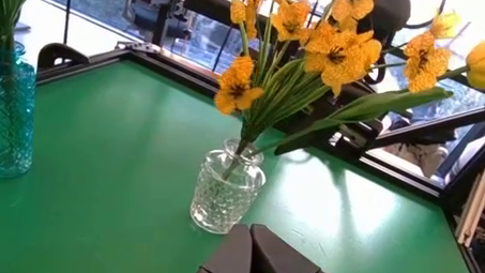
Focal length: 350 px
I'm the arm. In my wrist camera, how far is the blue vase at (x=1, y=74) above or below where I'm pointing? up 43 mm
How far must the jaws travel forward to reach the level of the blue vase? 232 mm
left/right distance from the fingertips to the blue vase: left 199 mm
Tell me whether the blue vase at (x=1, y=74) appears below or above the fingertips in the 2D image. above
